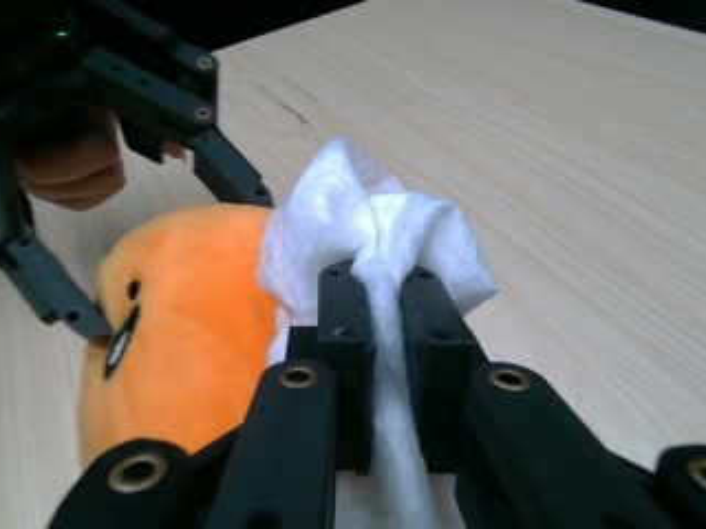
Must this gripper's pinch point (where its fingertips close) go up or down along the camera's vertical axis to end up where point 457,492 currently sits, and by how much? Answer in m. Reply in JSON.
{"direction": "down", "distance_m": 0.029}

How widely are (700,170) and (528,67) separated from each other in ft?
0.557

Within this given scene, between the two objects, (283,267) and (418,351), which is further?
(283,267)

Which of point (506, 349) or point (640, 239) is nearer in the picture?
point (506, 349)

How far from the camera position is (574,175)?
1.003ft

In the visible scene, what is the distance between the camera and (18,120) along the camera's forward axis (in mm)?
155

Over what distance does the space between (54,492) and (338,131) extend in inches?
11.27

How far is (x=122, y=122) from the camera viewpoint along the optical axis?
7.27 inches

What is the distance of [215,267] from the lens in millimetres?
116

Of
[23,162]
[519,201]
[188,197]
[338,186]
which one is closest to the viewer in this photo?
[338,186]

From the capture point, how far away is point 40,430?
208 millimetres

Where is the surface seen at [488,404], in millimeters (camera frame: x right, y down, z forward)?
(18, 18, 63)

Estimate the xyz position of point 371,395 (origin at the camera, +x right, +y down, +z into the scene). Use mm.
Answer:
(3, 22, 81)

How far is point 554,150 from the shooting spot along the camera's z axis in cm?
32.5

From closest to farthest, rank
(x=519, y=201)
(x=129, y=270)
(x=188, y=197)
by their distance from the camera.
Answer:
(x=129, y=270) < (x=519, y=201) < (x=188, y=197)

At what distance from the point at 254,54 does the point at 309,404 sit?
493 mm

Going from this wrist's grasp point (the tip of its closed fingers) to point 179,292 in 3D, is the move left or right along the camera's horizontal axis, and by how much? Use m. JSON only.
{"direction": "left", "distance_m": 0.044}

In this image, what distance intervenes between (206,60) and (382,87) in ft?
0.855

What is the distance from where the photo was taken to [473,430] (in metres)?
0.067

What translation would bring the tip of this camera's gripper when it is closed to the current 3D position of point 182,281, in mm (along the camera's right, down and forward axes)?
(-44, -2, 1)

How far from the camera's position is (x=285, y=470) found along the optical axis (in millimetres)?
51

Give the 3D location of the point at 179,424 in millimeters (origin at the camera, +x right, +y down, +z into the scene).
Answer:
(-34, 32, 93)

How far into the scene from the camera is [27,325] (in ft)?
0.828

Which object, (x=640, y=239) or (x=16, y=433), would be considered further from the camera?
(x=640, y=239)

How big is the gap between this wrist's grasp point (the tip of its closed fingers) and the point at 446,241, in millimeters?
23

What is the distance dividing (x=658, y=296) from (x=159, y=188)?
307 mm

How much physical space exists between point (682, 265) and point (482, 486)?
236 millimetres
